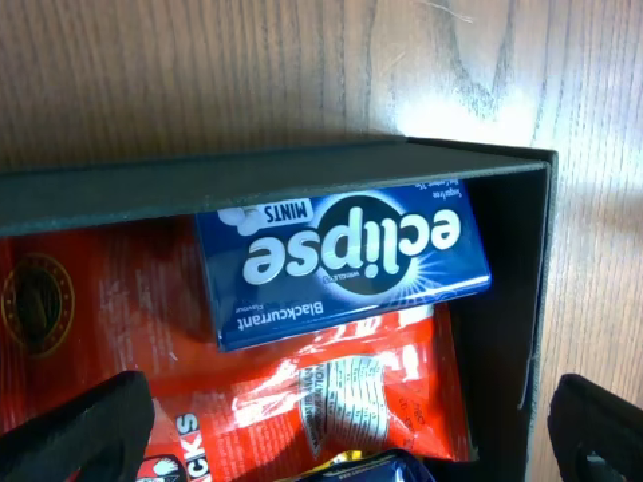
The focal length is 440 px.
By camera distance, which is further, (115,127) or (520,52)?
(520,52)

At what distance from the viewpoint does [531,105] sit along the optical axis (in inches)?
7.75

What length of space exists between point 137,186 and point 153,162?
5.1cm

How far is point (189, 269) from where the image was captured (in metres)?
0.12

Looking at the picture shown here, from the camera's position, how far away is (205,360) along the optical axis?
12.4 cm

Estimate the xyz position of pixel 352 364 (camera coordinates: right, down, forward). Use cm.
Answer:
(1.0, 4.0, 13.8)

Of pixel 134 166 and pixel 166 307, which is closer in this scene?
pixel 166 307

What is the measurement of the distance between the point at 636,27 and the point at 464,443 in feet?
0.70

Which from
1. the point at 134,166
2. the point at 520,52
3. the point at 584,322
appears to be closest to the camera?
the point at 134,166

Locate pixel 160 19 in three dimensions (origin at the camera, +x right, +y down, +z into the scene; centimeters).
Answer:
(-5.2, -7.2, 14.4)

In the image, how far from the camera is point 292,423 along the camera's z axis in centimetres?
13.2

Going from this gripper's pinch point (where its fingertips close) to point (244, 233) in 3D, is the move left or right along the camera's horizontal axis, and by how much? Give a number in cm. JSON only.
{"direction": "left", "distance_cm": 2.4}

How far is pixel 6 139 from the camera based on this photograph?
140mm

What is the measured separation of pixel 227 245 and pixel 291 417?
0.06 metres

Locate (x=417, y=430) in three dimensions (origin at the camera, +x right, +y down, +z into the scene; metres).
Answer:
(0.033, 0.065, 0.147)

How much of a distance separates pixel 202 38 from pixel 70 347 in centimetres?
10.5

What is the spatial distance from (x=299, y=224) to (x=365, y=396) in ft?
0.21

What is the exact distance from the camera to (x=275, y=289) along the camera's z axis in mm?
110

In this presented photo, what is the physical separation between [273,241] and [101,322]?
0.05m

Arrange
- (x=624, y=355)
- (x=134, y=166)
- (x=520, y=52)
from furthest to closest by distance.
(x=624, y=355), (x=520, y=52), (x=134, y=166)

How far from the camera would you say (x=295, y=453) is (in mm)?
133

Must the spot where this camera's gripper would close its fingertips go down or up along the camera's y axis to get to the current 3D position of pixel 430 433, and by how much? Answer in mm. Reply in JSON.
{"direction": "down", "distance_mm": 34}

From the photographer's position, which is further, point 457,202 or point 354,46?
point 354,46

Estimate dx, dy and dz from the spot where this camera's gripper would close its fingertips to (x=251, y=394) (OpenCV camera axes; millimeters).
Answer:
(-25, 11, 32)

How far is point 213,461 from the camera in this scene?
0.12 meters

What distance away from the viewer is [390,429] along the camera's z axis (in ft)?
0.47

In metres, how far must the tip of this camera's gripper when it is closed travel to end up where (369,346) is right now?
0.05
